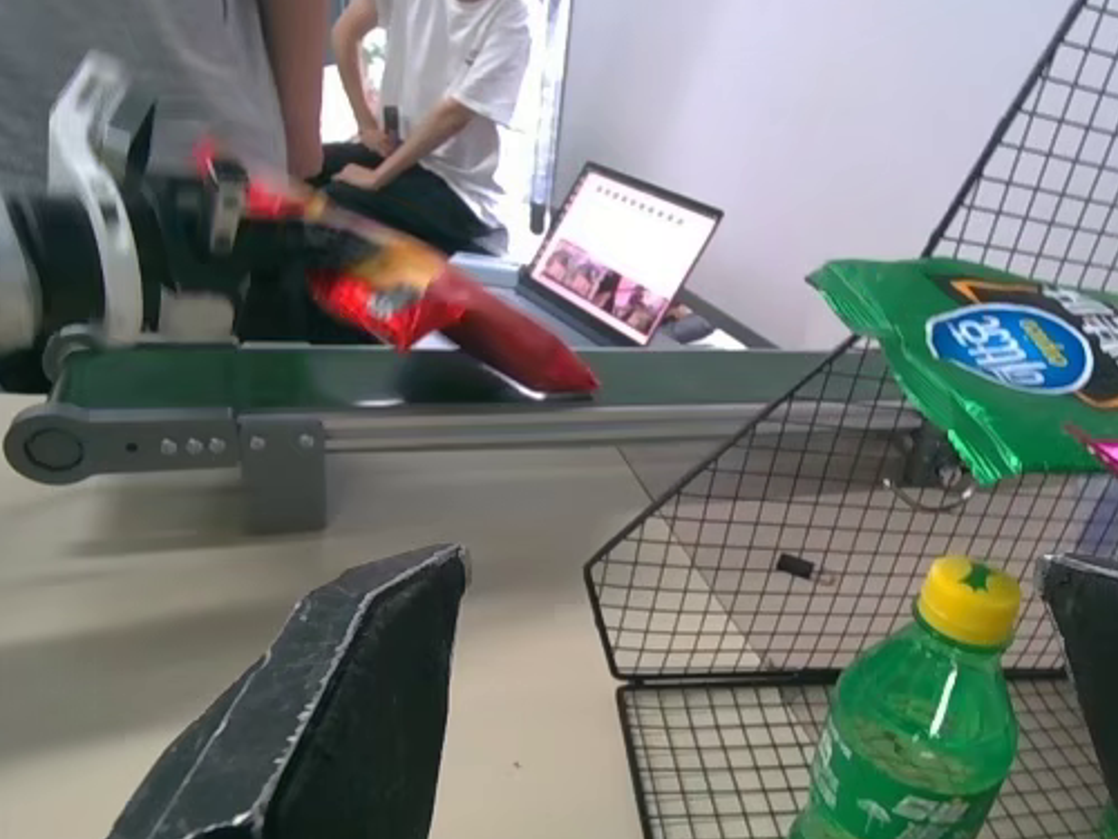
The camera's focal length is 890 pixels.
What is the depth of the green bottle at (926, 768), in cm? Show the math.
True span ~ 5.8 cm
Edge pixels: (829, 724), (993, 800)
Span in the image = sqrt((993 - 829)**2 + (800 - 724)**2) = 181 px
Depth = focal length * true span / span in the image = 890 * 5.8 / 181 = 28.5 cm
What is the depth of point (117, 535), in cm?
44.4
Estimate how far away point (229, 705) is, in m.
0.066
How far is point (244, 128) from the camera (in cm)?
84.3
